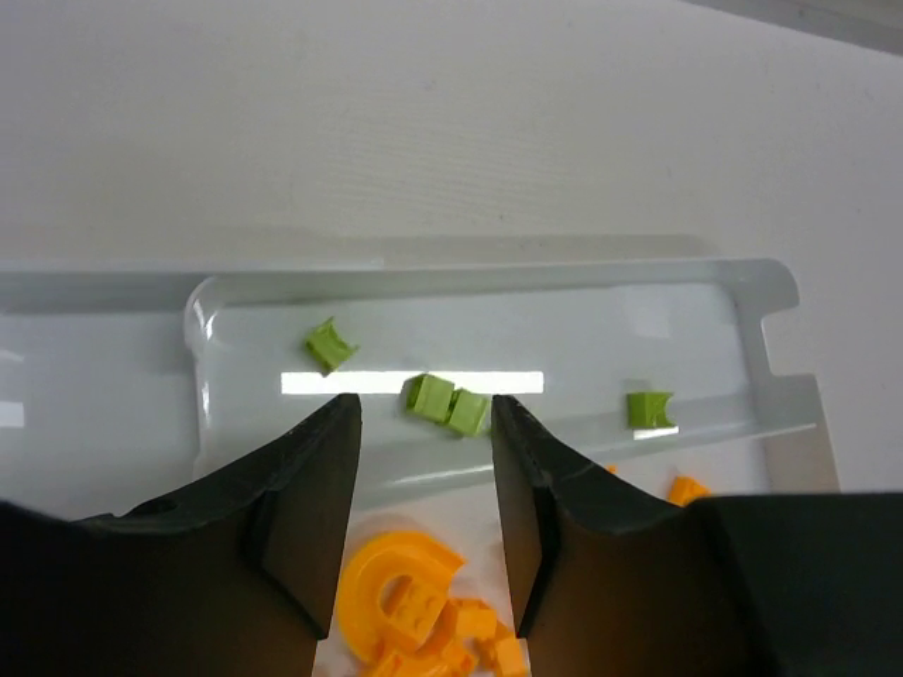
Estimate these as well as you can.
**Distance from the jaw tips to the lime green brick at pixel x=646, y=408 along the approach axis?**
Roughly 50mm.

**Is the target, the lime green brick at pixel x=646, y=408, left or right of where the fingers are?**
Right.

